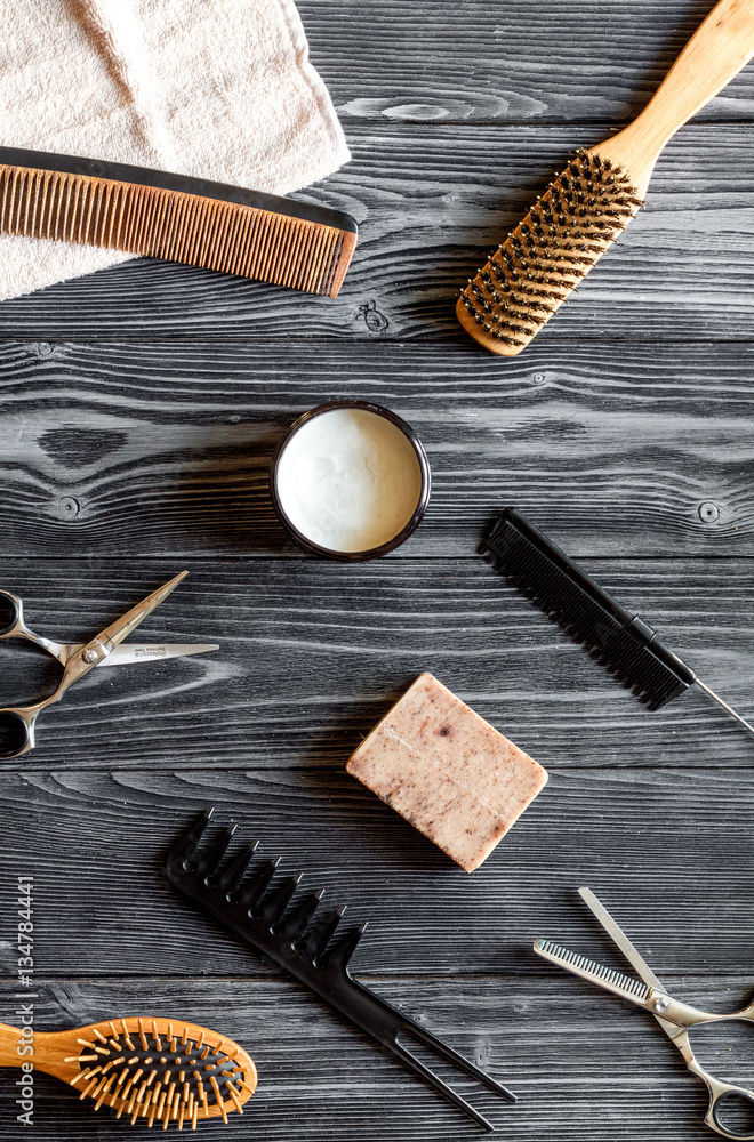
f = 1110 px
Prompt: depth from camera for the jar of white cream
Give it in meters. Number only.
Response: 0.506

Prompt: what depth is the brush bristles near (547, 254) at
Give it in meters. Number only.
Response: 0.502

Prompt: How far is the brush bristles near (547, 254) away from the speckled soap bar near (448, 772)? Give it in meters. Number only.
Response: 0.240

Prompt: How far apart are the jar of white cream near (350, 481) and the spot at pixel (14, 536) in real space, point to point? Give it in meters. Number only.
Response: 0.161

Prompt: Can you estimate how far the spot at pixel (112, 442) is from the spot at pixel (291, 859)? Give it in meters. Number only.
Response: 0.215

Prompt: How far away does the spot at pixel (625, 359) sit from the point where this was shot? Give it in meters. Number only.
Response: 0.531

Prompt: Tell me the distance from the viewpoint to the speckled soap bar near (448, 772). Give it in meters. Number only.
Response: 0.515

